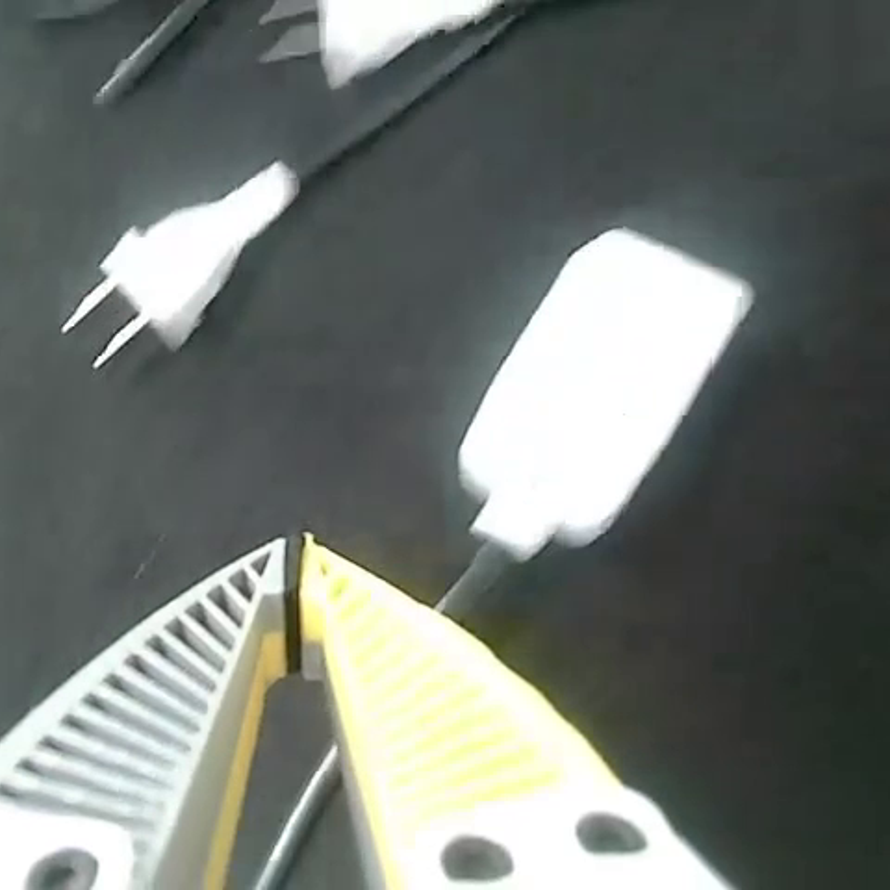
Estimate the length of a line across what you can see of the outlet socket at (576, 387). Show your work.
Actual size: about 3.3 cm
Endpoints: (512, 347), (666, 443)
Apparent size = sqrt((666 - 512)^2 + (443 - 347)^2) = 181 px
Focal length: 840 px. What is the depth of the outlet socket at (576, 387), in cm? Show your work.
Depth = focal length * actual size / apparent size = 840 * 3.3 / 181 = 15.3 cm
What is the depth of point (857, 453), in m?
0.16
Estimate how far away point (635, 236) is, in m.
0.18
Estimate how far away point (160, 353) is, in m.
0.19
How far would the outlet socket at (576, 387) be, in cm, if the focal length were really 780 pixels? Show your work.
Depth = focal length * actual size / apparent size = 780 * 3.3 / 181 = 14.2 cm
